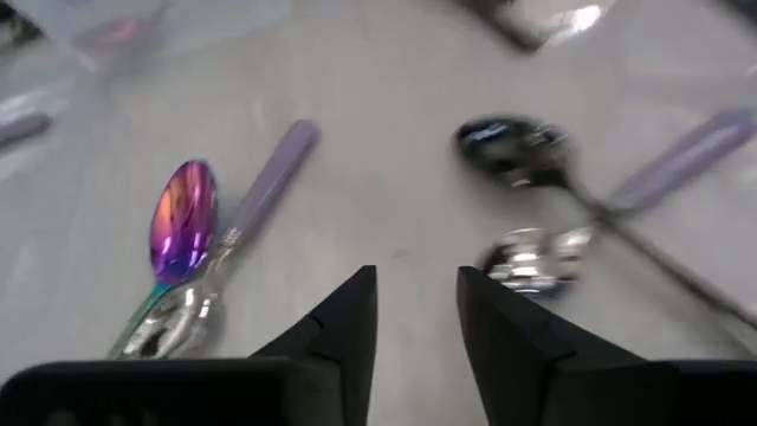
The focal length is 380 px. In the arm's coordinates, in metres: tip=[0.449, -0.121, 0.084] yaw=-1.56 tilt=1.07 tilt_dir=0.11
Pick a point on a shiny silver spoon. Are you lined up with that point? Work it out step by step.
Shiny silver spoon: at (532, 260)
Where the gripper would land if it went straight down: (437, 366)
Offset right in the image ~ 0.044 m
Offset up in the image ~ 0.032 m
Image right, in the arm's axes = (cos(yaw), sin(yaw)) = (cos(-1.56), sin(-1.56)) = (0.011, -1.000)
Image up, in the arm's axes = (-sin(yaw), cos(yaw)) = (1.000, 0.011)
Move = offset right * image right + offset up * image up = 0.044 * (0.011, -1.000) + 0.032 * (1.000, 0.011) = (0.032, -0.044) m
Goal = tip + move = (0.449, -0.121) + (0.032, -0.044) = (0.481, -0.165) m
Distance to move = sqrt(0.032**2 + (-0.044)**2) = 0.054 m
Lined up (within 0.02 m)? 0.054 >= 0.02, so no
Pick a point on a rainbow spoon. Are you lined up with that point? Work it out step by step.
Rainbow spoon: at (182, 230)
Where the gripper would land if it went straight down: (437, 366)
Offset right in the image ~ -0.122 m
Offset up in the image ~ 0.066 m
Image right, in the arm's axes = (cos(yaw), sin(yaw)) = (cos(-1.56), sin(-1.56)) = (0.011, -1.000)
Image up, in the arm's axes = (-sin(yaw), cos(yaw)) = (1.000, 0.011)
Move = offset right * image right + offset up * image up = -0.122 * (0.011, -1.000) + 0.066 * (1.000, 0.011) = (0.065, 0.123) m
Goal = tip + move = (0.449, -0.121) + (0.065, 0.123) = (0.514, 0.002) m
Distance to move = sqrt(0.065**2 + 0.123**2) = 0.139 m
Lined up (within 0.02 m)? 0.139 >= 0.02, so no
